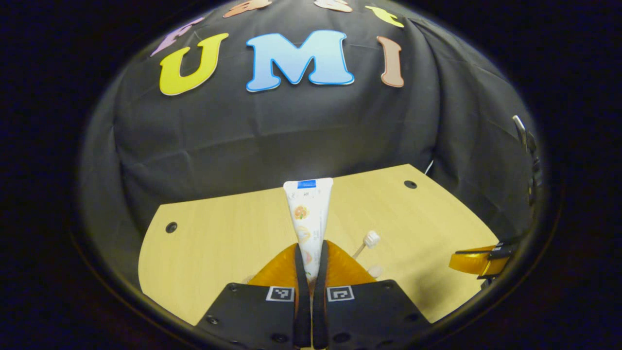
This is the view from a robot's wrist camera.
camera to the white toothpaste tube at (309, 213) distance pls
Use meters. 0.128 meters
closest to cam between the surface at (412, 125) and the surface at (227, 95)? the surface at (227, 95)
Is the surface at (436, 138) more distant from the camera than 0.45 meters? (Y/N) Y
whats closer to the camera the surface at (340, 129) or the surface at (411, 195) the surface at (411, 195)
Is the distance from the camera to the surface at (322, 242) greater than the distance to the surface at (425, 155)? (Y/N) N
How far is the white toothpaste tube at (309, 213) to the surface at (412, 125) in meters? 0.915 meters
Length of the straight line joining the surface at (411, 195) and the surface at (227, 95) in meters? 0.861 meters
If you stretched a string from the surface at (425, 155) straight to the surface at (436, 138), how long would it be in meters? 0.178 meters
